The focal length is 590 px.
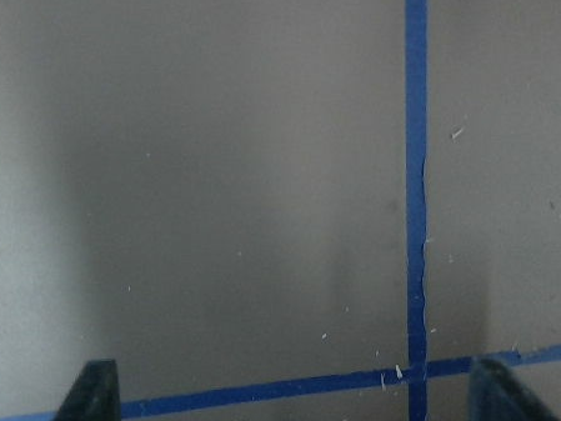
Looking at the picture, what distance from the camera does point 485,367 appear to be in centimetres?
13.6

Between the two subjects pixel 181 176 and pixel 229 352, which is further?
pixel 229 352

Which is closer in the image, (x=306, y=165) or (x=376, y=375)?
(x=306, y=165)

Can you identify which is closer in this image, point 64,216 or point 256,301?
point 64,216

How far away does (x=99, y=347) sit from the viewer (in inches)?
10.90

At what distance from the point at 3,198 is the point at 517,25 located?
240 millimetres

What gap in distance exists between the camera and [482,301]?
0.975 feet

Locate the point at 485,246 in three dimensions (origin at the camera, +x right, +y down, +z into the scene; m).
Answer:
(0.100, 0.018, 0.290)

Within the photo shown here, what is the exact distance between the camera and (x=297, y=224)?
0.900 feet

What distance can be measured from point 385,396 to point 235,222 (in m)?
0.123

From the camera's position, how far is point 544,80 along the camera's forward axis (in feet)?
0.894

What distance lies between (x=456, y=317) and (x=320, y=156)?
110 millimetres

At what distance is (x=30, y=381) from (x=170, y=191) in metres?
0.117

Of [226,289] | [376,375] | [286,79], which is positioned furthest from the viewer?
[376,375]

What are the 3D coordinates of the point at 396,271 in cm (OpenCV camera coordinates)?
(5.6, 3.0, 28.7)

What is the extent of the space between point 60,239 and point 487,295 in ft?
0.685

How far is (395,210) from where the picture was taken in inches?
10.98

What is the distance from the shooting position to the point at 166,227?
26.6 cm

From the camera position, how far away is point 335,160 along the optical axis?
26.9cm

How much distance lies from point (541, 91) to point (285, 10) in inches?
4.85

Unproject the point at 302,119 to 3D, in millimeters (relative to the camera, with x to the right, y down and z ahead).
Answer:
(10, -41, 262)

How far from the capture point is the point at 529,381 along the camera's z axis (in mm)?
313

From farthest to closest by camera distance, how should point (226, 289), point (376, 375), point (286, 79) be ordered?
point (376, 375)
point (226, 289)
point (286, 79)
